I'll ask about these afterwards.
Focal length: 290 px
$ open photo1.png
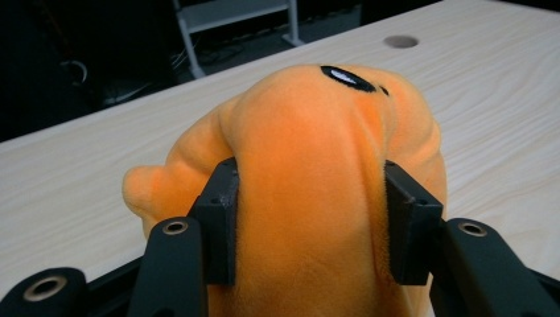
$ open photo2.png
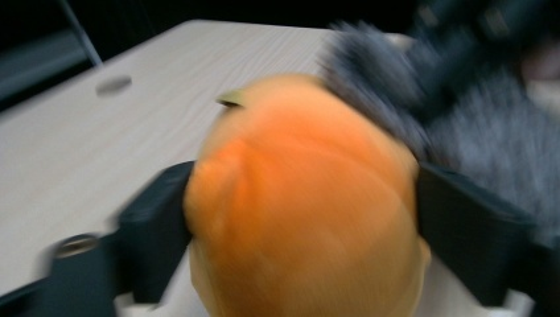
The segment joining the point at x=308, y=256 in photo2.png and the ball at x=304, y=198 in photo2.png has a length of 0.016 m.
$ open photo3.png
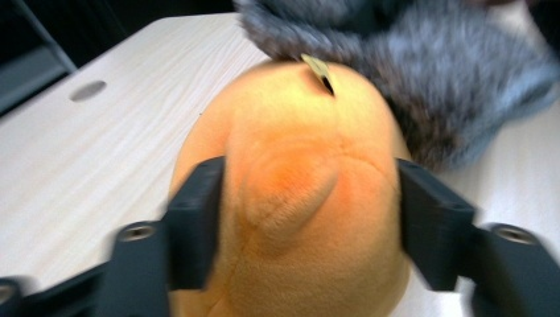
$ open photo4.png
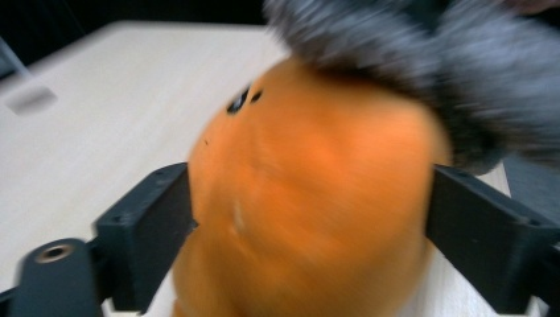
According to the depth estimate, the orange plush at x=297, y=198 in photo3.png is 0.072 m from the camera.
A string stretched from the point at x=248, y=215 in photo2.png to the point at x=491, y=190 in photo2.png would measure 0.095 m.
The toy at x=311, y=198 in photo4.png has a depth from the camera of 0.085 m.
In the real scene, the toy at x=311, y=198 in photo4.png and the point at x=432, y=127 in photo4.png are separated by 0.042 m, point to point.
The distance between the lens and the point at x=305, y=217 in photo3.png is 0.074 m.
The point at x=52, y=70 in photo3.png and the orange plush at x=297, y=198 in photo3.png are 2.103 m apart.
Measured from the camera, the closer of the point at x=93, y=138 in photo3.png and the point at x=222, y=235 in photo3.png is the point at x=222, y=235 in photo3.png.
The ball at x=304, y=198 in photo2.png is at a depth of 0.077 m.
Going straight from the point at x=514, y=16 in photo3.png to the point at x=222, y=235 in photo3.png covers 0.387 m.
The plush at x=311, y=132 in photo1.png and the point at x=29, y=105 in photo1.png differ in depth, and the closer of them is the plush at x=311, y=132 in photo1.png.
